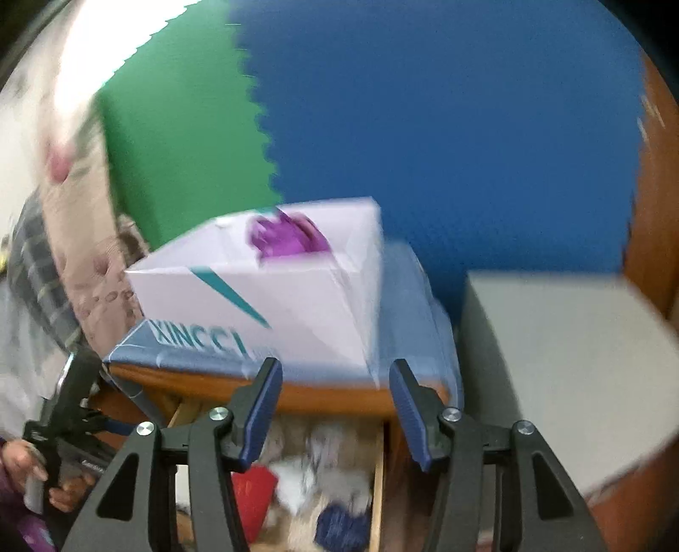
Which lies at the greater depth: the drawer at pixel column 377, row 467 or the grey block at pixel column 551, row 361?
drawer
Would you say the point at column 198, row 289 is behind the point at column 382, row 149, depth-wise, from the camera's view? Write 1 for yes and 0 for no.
0
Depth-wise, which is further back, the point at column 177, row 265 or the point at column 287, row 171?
point at column 287, row 171
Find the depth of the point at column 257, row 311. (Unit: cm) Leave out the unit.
22.8
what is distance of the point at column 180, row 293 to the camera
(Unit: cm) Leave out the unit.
24.2
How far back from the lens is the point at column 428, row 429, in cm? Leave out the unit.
6.9
